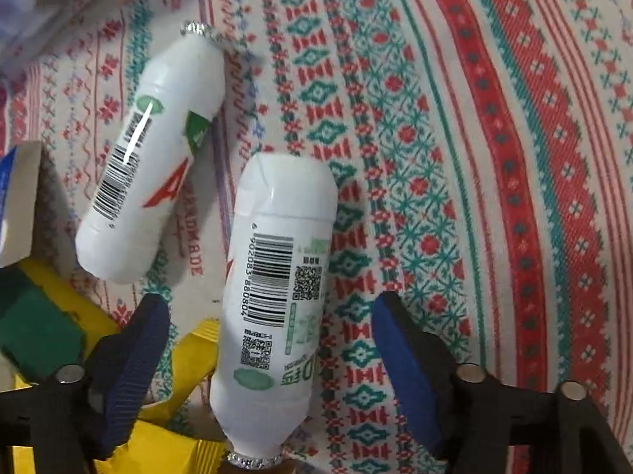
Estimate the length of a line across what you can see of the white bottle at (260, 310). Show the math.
Real size ≈ 3.2 cm
Endpoints: (223, 306), (320, 318)
Size in the image = √((320 - 223)² + (318 - 306)²) = 98 px
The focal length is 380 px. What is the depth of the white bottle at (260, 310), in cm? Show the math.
Distance = focal length × real size / size in the image = 380 × 3.2 / 98 = 12.4 cm
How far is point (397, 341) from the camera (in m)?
0.077
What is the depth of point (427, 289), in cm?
12.7
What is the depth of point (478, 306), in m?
0.119
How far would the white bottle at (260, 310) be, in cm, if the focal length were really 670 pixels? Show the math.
Distance = focal length × real size / size in the image = 670 × 3.2 / 98 = 21.9 cm
